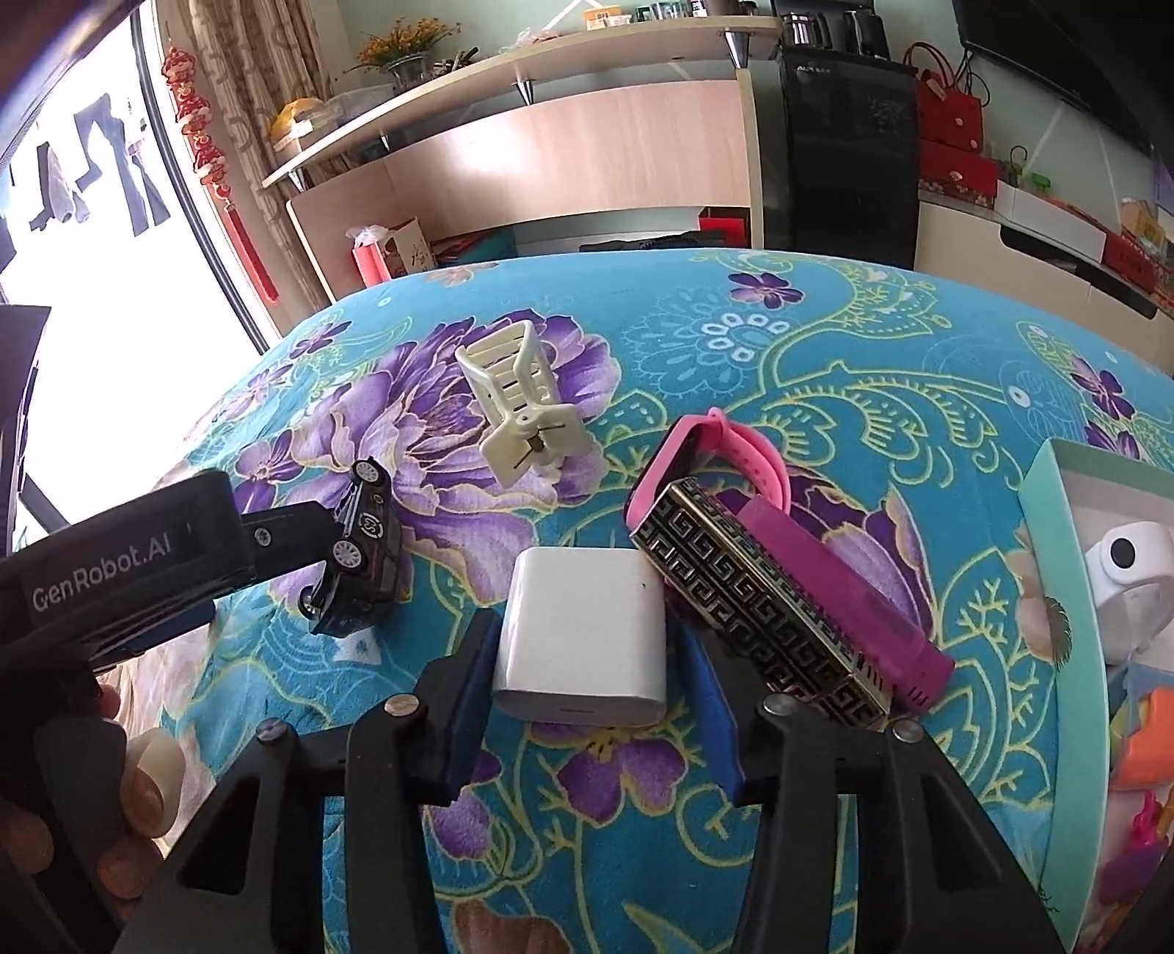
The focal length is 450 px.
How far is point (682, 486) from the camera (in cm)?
10.6
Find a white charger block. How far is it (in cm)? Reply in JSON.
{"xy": [580, 657], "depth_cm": 9.7}
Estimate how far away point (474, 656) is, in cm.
9.4
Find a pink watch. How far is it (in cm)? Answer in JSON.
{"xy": [739, 445], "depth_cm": 14.4}
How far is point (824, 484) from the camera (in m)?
0.14
